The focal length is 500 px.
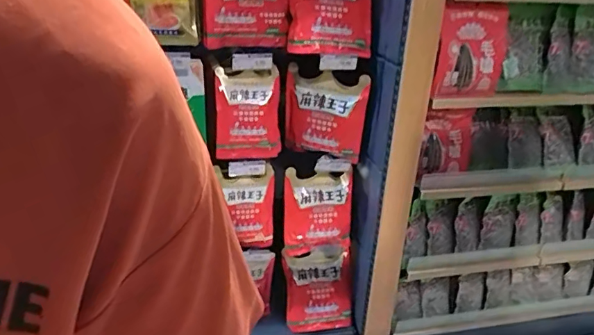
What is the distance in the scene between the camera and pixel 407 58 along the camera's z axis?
1.233 meters

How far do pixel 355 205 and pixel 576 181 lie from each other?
2.298ft

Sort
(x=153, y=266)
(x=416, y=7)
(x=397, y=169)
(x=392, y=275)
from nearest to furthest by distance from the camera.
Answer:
1. (x=153, y=266)
2. (x=416, y=7)
3. (x=397, y=169)
4. (x=392, y=275)

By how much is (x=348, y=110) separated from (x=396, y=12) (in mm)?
290

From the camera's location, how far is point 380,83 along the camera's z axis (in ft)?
4.351

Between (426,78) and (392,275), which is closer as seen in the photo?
(426,78)

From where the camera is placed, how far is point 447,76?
4.219 ft

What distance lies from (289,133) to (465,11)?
0.581 m

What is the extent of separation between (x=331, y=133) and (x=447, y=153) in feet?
1.114

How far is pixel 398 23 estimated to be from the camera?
1239 millimetres

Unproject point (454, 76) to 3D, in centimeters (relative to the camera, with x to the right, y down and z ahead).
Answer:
(40.9, -23.5, 129.0)

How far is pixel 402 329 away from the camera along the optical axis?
173.1 cm

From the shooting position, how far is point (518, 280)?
1.750m

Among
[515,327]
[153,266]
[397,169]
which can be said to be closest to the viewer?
[153,266]

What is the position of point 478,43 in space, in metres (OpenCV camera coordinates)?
(0.471, -0.321, 1.287)

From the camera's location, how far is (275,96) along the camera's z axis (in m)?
1.407

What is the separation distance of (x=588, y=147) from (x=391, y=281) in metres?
0.766

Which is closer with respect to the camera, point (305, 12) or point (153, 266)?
point (153, 266)

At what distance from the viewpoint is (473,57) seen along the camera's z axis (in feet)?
4.265

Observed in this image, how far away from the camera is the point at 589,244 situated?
173.2cm

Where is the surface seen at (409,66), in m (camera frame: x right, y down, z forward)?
(0.283, -0.253, 1.245)

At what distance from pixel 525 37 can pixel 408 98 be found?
0.386 m

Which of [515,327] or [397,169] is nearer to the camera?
[397,169]
